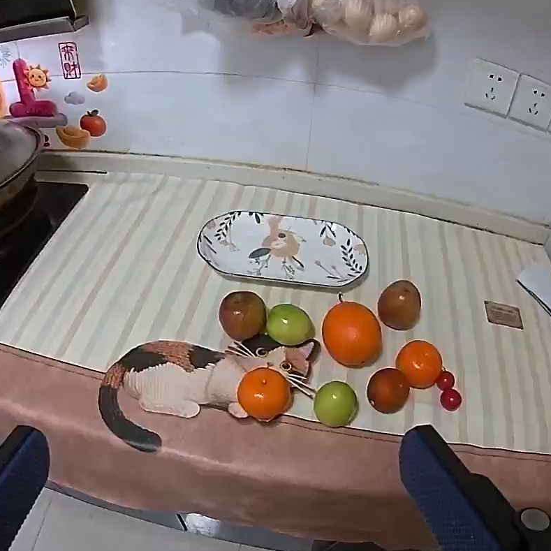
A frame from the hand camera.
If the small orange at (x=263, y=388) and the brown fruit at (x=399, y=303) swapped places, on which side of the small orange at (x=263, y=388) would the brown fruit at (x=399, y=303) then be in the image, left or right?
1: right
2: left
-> 2
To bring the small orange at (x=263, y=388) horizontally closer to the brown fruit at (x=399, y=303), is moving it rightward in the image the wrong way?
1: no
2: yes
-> 1
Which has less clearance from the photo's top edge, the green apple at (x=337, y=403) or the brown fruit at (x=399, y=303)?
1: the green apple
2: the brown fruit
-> 2
